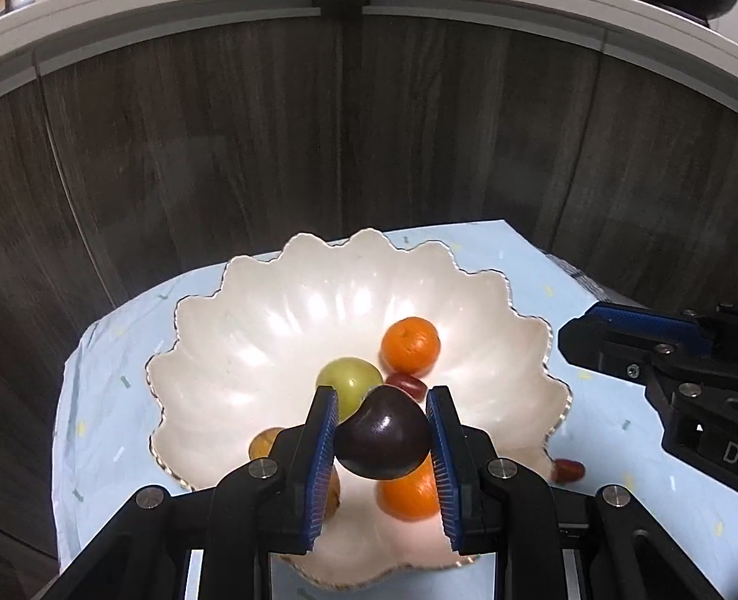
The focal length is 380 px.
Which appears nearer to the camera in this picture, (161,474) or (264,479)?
(264,479)

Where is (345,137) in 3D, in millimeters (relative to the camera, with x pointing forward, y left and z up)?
(609, 42, 275)

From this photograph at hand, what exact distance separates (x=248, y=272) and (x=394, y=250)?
0.129 meters

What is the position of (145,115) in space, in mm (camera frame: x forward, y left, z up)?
(329, 245, 199)

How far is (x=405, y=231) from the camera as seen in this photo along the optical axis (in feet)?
1.532

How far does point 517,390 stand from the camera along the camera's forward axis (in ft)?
0.853

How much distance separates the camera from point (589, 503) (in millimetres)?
64

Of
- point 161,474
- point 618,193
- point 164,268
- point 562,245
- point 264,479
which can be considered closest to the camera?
point 264,479

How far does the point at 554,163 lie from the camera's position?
0.426m

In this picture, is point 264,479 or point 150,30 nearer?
point 264,479

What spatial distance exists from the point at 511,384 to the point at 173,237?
41.7cm

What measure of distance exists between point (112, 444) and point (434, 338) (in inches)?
10.77

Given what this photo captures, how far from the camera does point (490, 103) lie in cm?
43.2

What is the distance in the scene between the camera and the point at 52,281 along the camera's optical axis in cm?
31.1

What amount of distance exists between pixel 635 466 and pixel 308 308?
31.3cm

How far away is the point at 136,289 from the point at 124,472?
0.264 metres

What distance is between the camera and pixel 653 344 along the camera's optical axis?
101mm

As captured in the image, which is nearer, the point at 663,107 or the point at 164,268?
the point at 663,107

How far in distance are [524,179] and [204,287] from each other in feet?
1.374

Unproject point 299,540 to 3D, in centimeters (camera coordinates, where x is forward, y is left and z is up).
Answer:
(6.6, 1.4, -4.9)

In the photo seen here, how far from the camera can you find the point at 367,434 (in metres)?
0.100

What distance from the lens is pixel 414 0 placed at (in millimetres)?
398

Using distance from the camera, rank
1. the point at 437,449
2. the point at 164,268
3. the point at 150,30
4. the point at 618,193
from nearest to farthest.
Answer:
the point at 437,449
the point at 150,30
the point at 618,193
the point at 164,268
